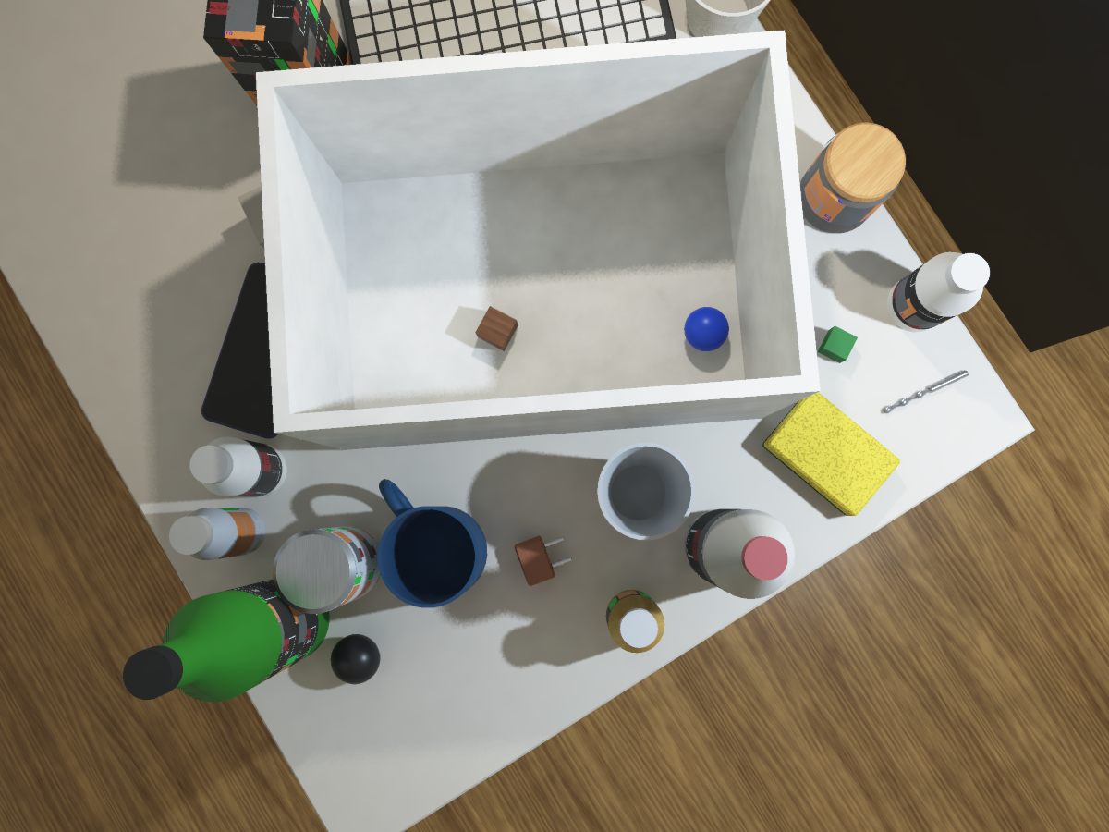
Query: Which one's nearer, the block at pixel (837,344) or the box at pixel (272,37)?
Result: the box
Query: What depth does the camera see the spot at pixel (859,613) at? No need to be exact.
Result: 152 centimetres
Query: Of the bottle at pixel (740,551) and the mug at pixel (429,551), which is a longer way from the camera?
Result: the mug
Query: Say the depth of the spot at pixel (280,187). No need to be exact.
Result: 72 centimetres
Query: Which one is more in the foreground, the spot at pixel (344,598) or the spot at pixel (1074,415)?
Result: the spot at pixel (344,598)
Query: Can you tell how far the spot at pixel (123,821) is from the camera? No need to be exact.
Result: 151 centimetres
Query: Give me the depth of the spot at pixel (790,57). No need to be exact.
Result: 160 centimetres
